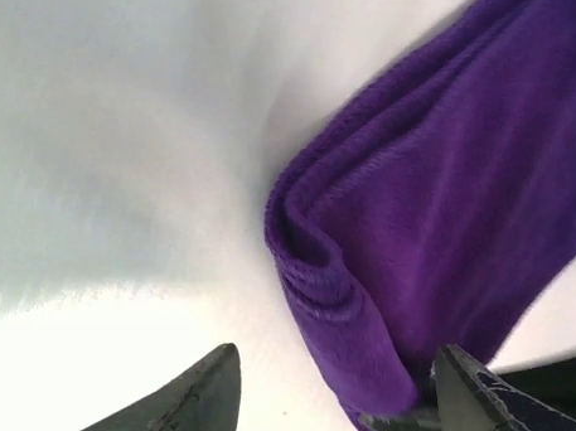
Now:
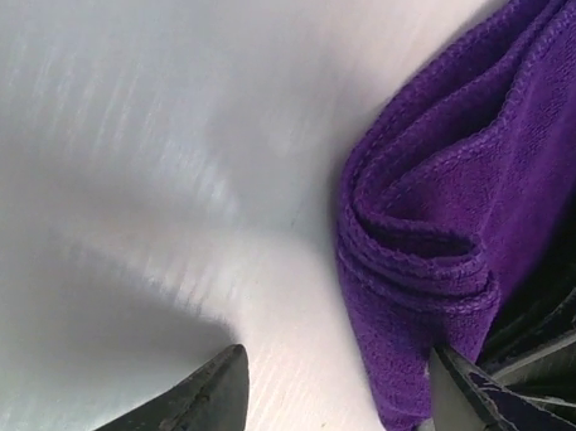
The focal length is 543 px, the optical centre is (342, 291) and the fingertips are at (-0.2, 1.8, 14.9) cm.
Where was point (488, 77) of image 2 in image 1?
[424, 90]
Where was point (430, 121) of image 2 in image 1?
[371, 130]
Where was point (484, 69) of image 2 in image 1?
[421, 84]
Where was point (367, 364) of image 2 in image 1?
[315, 363]
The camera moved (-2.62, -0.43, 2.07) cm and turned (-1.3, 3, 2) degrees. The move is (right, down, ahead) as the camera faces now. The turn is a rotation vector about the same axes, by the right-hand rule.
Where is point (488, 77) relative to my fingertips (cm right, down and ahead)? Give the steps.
Match in image 1: (424, 90)
Lens distortion: small
Without the rotation = (424, 90) rotated by (1.3, -3, -2) degrees = (388, 75)
Shift in x = 388 - 488 = -100 px
Pixels from centre = 388 - 342 = 46 px
Depth = (focal length * move right - pixels from centre * move ahead) / shift = (543 * (-2.62) - 46 * 2.07) / (-100) = (-1422.66 - 95.22) / (-100) = -1517.88 / (-100) = 15.2 cm
Right of the camera = (x - centre x) * depth / focal length = (488 - 342) * 15.2 / 543 = 4.1 cm
Down from the camera = (y - centre y) * depth / focal length = (77 - 291) * 15.2 / 543 = -6.0 cm
Offset = (right, down, depth) - fingertips = (4.1, -6.0, 15.2) - (-0.2, 1.8, 14.9) = (4.3, -7.8, 0.3) cm
If I closed now, would that point be between the fingertips? no
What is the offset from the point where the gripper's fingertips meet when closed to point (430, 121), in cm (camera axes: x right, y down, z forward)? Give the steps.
Match in image 1: (371, 130)
Lens distortion: small
Without the rotation = (371, 130) rotated by (1.3, -3, -2) degrees = (337, 116)
Shift in x = 337 - 430 = -93 px
Pixels from centre = 337 - 342 = -5 px
Depth = (focal length * move right - pixels from centre * move ahead) / shift = (543 * (-2.62) - (-5) * 2.07) / (-93) = (-1422.66 - (-10.35)) / (-93) = -1412.31 / (-93) = 15.2 cm
Right of the camera = (x - centre x) * depth / focal length = (430 - 342) * 15.2 / 543 = 2.5 cm
Down from the camera = (y - centre y) * depth / focal length = (121 - 291) * 15.2 / 543 = -4.8 cm
Offset = (right, down, depth) - fingertips = (2.5, -4.8, 15.2) - (-0.2, 1.8, 14.9) = (2.7, -6.6, 0.3) cm
If I closed now, would that point be between the fingertips? no
